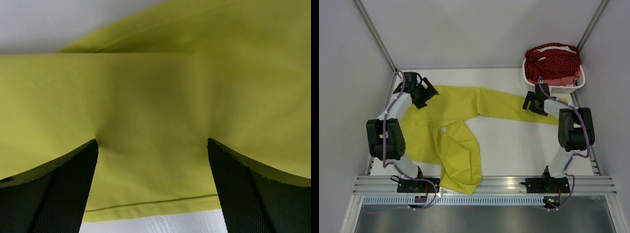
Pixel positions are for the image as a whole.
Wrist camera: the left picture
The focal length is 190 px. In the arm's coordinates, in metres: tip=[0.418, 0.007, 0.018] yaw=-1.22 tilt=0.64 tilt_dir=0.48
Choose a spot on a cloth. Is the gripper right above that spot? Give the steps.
Cloth: pixel (155, 97)
Spot straight below the gripper: (152, 143)
Offset right in the picture ≈ 0.003 m
Offset up in the picture ≈ 0.036 m
Picture right, in the arm's axes = (cos(yaw), sin(yaw)) = (cos(-1.22), sin(-1.22)) = (0.344, -0.939)
Picture up, in the arm's axes = (-sin(yaw), cos(yaw)) = (0.939, 0.344)
Move = offset right × picture right + offset up × picture up = 0.003 × (0.344, -0.939) + 0.036 × (0.939, 0.344) = (0.035, 0.010) m
New position = tip + move = (0.418, 0.007) + (0.035, 0.010) = (0.453, 0.017) m
Distance to move = √(0.035² + 0.010²) = 0.036 m
Lined up (within 0.02 m)? 0.036 ≥ 0.02, so no
